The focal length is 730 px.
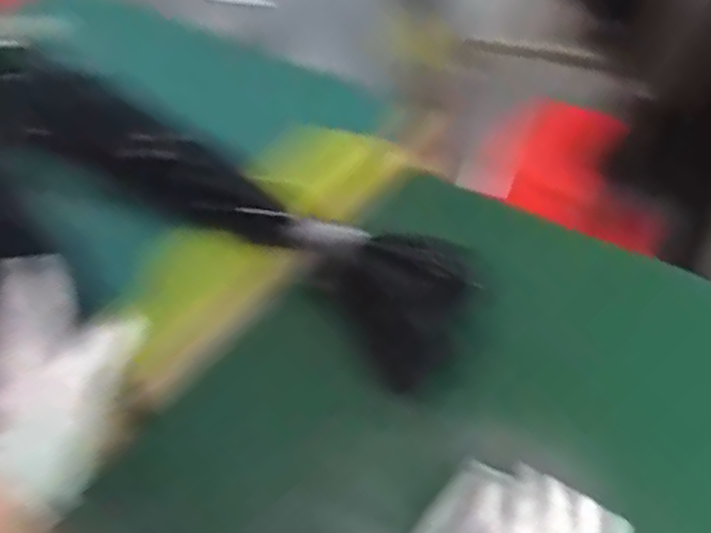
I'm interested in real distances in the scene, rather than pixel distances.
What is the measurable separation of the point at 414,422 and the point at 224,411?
16.0 centimetres

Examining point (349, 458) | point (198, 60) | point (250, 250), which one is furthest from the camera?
point (198, 60)

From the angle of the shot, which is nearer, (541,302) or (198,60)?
(541,302)

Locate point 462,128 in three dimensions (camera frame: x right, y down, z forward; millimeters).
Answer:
(296, -372, 2022)

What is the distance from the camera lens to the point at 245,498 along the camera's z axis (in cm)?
59.5

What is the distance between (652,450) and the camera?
616mm

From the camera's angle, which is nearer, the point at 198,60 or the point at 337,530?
the point at 337,530

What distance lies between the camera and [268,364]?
0.593 m

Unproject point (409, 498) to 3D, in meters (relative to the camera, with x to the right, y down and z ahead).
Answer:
(0.047, 0.204, 0.624)

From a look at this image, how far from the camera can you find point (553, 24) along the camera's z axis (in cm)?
196.6

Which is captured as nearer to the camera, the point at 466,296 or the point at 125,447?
the point at 125,447

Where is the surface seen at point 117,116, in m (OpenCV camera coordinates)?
(-0.230, -0.144, 0.782)

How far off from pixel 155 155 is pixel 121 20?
0.291m

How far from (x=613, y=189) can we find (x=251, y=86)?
0.622 m

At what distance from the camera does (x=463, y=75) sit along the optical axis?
6.251 ft

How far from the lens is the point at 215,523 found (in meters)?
0.587

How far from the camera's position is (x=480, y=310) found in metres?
0.624

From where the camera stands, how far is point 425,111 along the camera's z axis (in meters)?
0.866

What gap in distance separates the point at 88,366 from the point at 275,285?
0.231 m

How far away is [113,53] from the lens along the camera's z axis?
99.2cm

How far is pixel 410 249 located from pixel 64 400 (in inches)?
11.86

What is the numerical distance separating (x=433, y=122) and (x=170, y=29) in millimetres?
382

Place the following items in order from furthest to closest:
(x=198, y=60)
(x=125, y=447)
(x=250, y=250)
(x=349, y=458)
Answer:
1. (x=198, y=60)
2. (x=250, y=250)
3. (x=349, y=458)
4. (x=125, y=447)
